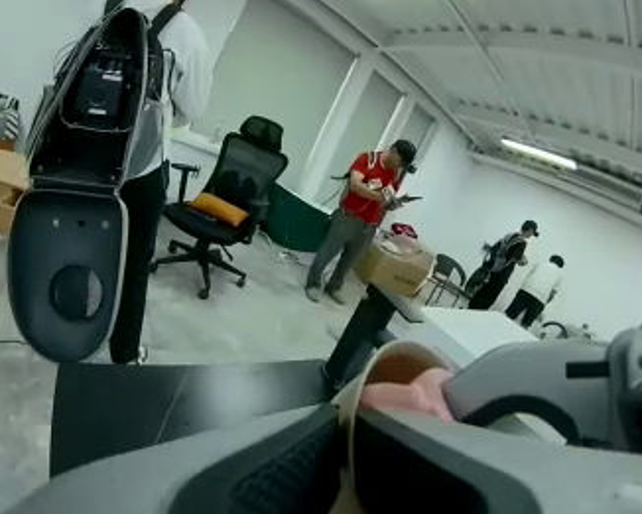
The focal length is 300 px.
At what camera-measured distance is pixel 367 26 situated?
2962 mm

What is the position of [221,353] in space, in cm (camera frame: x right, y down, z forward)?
(-51.1, 49.0, 144.7)

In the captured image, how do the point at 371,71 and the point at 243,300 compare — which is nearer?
the point at 243,300

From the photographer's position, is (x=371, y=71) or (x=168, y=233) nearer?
(x=168, y=233)

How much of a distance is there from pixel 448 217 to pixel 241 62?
4211 mm

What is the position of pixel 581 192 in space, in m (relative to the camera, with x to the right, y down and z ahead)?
(3.918, -1.005, 3.483)

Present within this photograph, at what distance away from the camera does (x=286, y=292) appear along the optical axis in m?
2.38

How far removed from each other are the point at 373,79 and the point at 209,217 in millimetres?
3131

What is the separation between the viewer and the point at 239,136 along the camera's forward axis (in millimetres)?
2015

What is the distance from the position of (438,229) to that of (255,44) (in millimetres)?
4127

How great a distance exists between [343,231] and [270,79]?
200.2cm

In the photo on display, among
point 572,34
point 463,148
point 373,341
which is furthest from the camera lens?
point 463,148

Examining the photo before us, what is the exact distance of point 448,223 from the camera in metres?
5.19

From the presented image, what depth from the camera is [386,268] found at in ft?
10.99

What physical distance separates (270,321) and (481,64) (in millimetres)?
3493

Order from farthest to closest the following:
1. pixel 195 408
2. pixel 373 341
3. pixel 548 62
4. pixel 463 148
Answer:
1. pixel 463 148
2. pixel 548 62
3. pixel 373 341
4. pixel 195 408

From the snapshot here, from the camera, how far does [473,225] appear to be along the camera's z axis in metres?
4.95

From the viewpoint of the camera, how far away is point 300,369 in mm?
459

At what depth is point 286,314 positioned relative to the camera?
2.08 m

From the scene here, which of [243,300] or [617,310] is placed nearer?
[243,300]

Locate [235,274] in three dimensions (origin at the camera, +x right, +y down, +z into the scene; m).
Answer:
(-0.663, 0.136, 2.260)

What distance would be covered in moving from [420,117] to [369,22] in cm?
178.7

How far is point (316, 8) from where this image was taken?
9.052 feet
